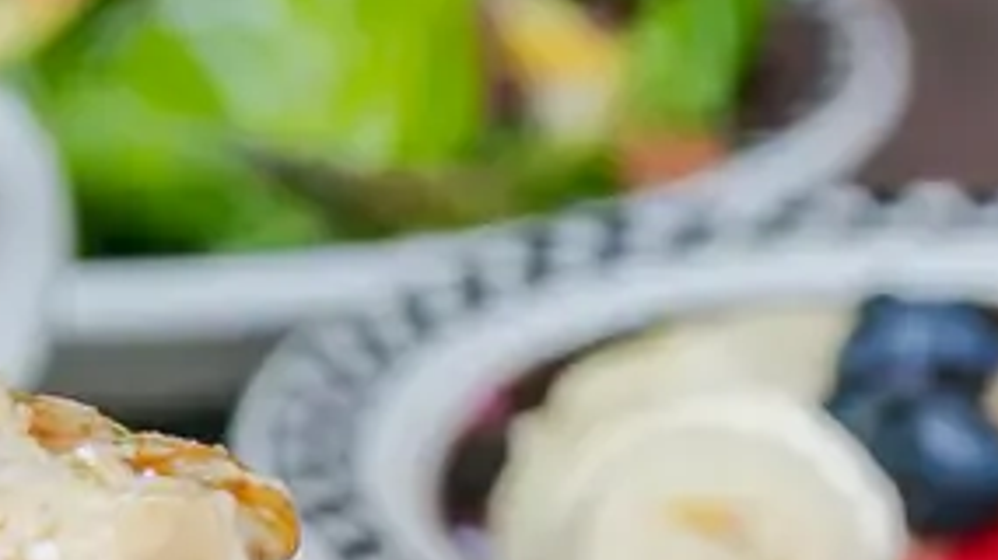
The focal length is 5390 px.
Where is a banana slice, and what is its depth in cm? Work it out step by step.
Pixel: (691, 537)
Opposite edges: (495, 544), (905, 530)
Size in the image = sqrt((905 - 495)^2 + (544 - 530)^2) = 410 px
Actual size ≈ 4.1 cm
Distance from the camera = focal length * actual size / size in the image = 5390 * 4.1 / 410 = 53.9 cm
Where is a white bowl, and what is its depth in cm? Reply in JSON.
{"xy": [281, 292], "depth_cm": 62.5}
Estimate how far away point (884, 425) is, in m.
0.562
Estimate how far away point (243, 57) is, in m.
0.710
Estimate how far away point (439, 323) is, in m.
0.605
